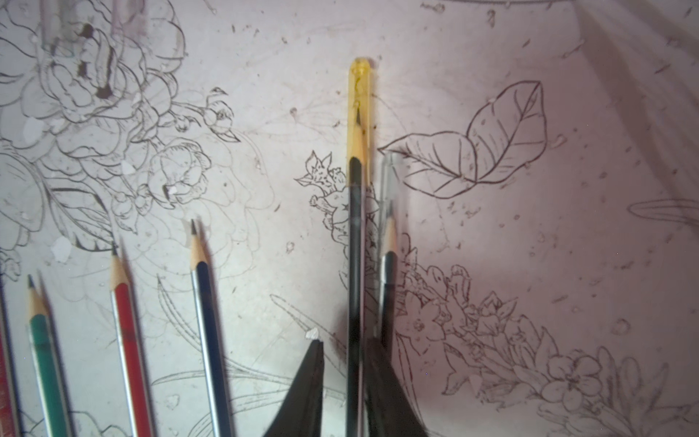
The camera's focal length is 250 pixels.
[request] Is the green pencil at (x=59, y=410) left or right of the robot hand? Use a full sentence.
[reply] The green pencil at (x=59, y=410) is positioned to the gripper's left.
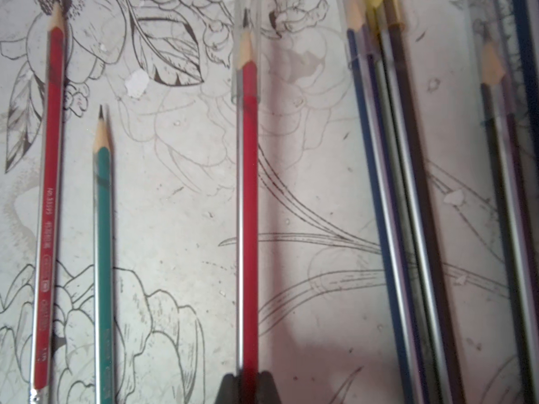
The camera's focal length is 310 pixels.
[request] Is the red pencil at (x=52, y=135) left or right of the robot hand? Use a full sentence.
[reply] The red pencil at (x=52, y=135) is positioned to the gripper's left.
